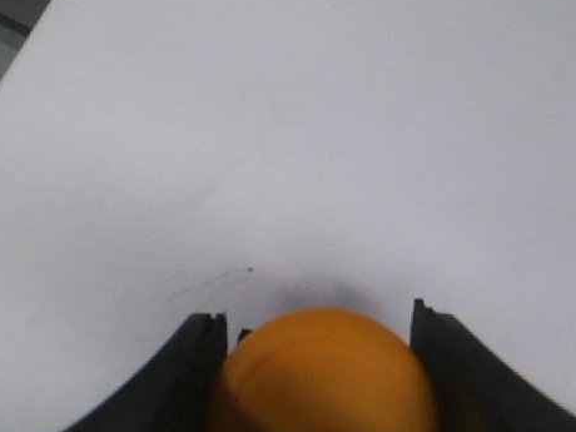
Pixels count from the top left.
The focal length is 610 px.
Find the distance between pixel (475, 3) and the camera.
0.193 m.

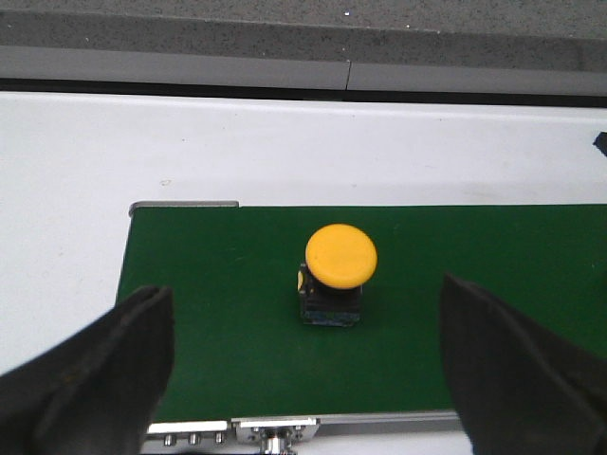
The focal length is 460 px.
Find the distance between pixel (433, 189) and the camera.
0.454 m.

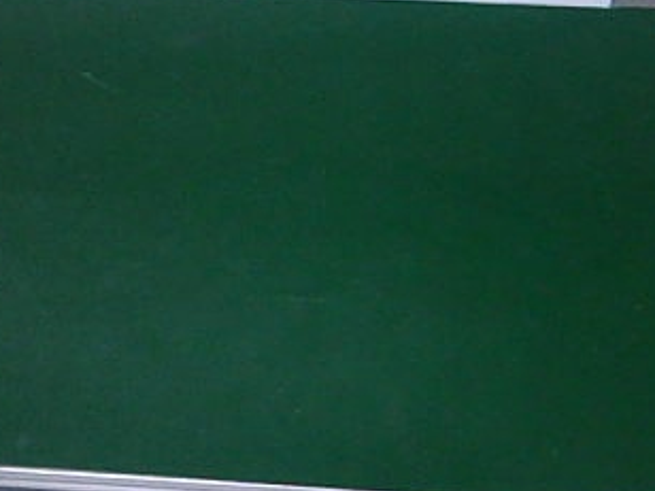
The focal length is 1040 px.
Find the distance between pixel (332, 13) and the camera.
0.317 m.

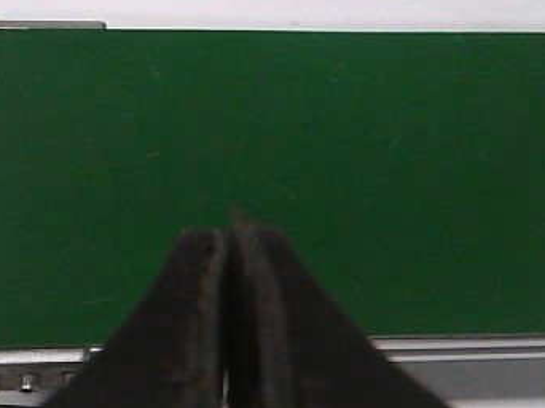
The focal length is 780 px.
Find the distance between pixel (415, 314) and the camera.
0.298 m.

